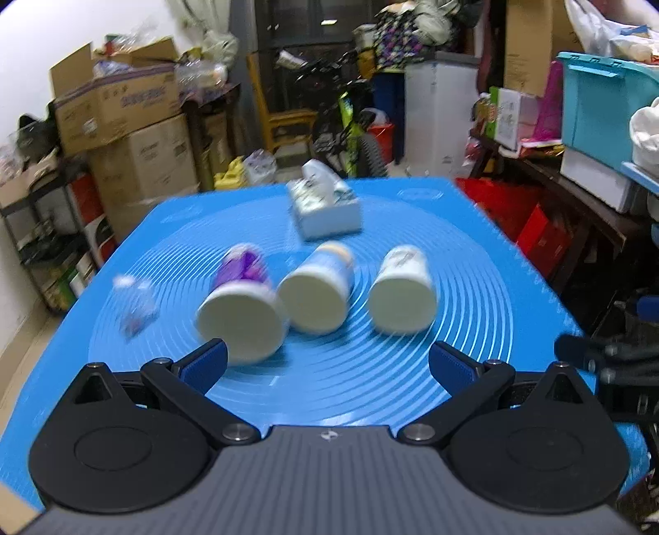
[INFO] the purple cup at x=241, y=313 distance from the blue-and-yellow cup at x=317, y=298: 72 millimetres
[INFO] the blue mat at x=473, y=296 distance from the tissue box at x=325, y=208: 230 millimetres
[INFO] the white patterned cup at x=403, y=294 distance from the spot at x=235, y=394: 171 millimetres
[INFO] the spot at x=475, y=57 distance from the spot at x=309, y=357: 1504 millimetres
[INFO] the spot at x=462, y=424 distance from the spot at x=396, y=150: 2260 millimetres
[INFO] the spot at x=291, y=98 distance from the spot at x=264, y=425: 3129 millimetres
